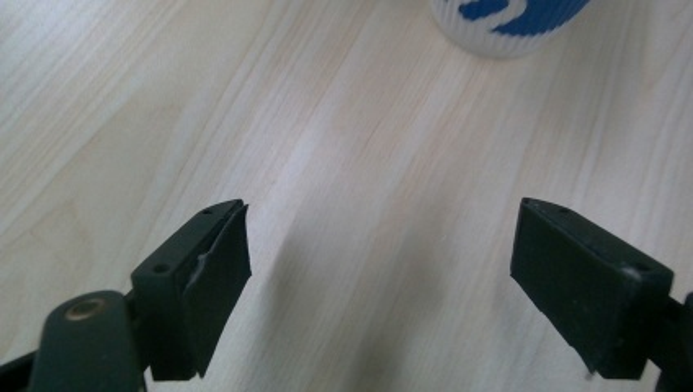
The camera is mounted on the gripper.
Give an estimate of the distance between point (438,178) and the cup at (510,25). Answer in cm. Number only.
6.4
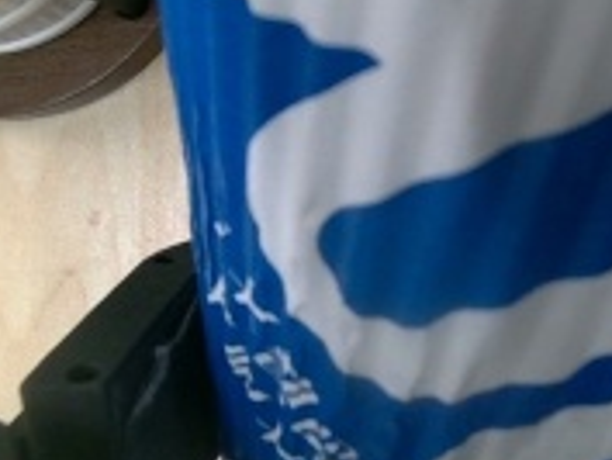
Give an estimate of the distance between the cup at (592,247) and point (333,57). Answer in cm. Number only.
2.1
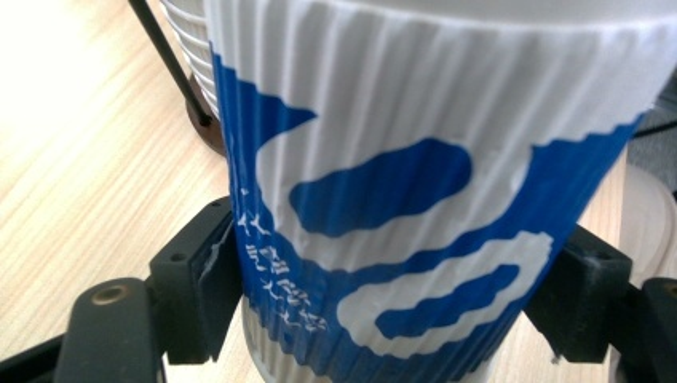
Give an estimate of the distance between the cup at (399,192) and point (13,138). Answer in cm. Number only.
28.5
